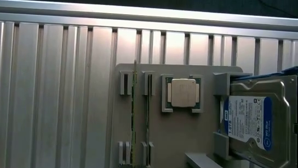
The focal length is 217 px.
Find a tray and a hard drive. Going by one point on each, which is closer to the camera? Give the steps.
Tray: at (166, 137), depth ~ 34.1 cm
Hard drive: at (254, 120), depth ~ 25.5 cm
Compare the depths: 25.5 < 34.1
Closer: hard drive
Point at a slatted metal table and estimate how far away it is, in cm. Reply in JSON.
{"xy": [30, 120], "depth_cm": 34.2}
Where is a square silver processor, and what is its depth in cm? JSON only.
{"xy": [183, 92], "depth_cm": 33.0}
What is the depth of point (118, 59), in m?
0.349
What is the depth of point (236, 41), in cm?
35.9
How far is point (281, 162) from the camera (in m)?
0.213
